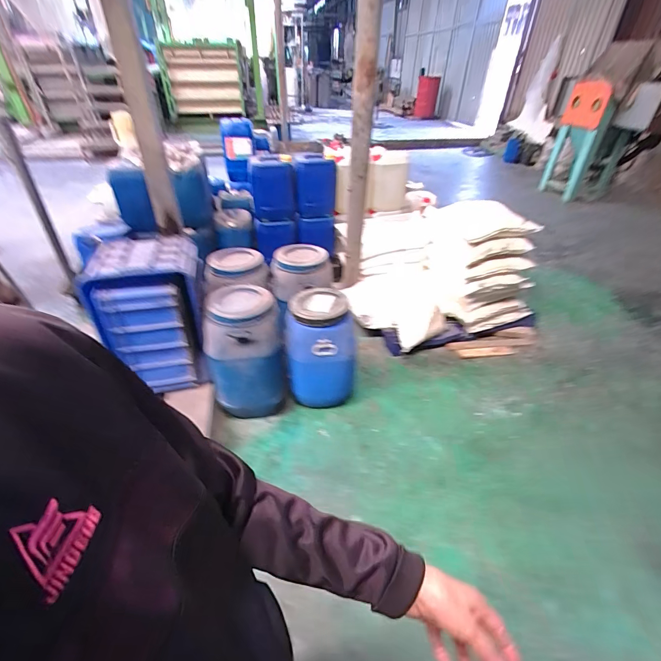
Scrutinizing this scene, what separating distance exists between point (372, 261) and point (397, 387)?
3.545 ft

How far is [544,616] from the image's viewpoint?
112.5cm

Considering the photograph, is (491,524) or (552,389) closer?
(491,524)

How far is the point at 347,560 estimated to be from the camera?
34.9cm

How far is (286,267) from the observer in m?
1.915

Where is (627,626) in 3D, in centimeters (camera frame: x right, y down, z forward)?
(97.5, 97.4, 114.5)

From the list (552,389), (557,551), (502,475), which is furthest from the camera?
(552,389)

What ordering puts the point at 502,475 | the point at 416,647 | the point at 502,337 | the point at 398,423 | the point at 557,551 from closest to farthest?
1. the point at 416,647
2. the point at 557,551
3. the point at 502,475
4. the point at 398,423
5. the point at 502,337

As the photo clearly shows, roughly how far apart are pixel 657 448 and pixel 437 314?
1.271 m

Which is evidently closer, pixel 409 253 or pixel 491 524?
pixel 491 524

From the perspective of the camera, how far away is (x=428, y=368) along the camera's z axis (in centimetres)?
218.6

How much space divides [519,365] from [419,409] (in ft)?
2.682

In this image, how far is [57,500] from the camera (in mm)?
149

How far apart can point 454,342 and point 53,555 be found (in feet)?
7.970

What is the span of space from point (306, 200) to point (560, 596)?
2.459 metres

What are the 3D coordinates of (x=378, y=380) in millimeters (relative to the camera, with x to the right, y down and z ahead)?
(282, 294, 2063)

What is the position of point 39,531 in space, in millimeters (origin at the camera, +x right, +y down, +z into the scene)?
(-122, 84, 141)

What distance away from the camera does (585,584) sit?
1228 mm

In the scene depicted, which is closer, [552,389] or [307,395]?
[307,395]

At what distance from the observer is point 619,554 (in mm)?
1334

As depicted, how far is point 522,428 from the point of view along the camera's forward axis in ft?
6.041

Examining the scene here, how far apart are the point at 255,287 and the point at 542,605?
163.5 cm

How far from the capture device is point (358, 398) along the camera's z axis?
1.892 meters
